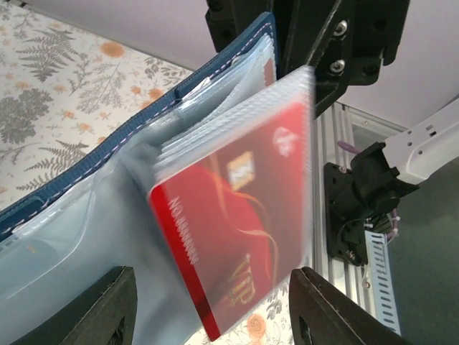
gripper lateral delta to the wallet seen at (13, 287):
0.051 meters left
